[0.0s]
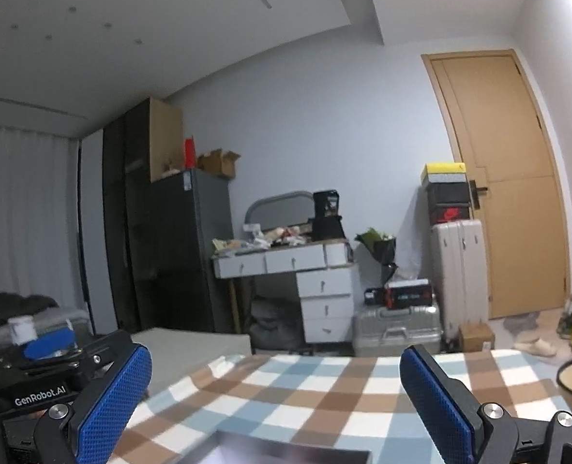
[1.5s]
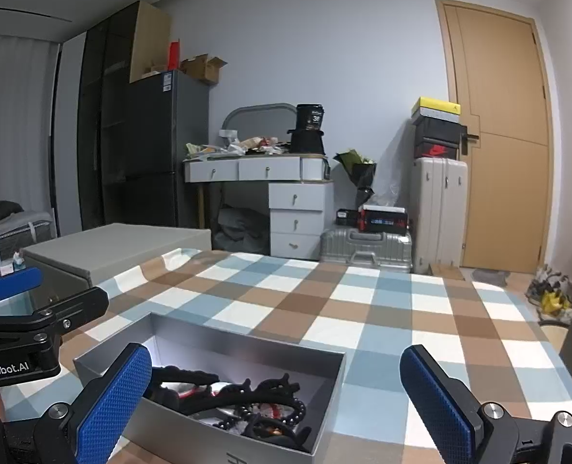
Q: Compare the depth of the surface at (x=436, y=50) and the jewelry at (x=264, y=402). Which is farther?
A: My answer is the surface at (x=436, y=50).
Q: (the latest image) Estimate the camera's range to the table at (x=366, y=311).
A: 0.40 m.
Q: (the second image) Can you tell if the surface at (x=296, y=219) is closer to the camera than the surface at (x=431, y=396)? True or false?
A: False.
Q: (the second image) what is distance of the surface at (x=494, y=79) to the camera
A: 1.60 m, roughly.
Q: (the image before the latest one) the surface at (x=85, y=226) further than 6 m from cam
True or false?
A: False.
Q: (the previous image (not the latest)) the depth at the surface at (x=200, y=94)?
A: Estimated at 2.77 m.
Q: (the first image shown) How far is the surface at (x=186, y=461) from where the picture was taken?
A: 0.23 m, roughly.
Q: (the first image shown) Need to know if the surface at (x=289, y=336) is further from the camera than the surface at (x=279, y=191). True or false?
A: False.
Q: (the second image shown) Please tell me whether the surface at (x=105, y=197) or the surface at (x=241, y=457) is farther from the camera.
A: It's the surface at (x=105, y=197).
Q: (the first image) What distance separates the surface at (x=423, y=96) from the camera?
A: The camera is 1.99 m from the surface at (x=423, y=96).
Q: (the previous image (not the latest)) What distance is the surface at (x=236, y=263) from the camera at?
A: I'd say 2.02 m.
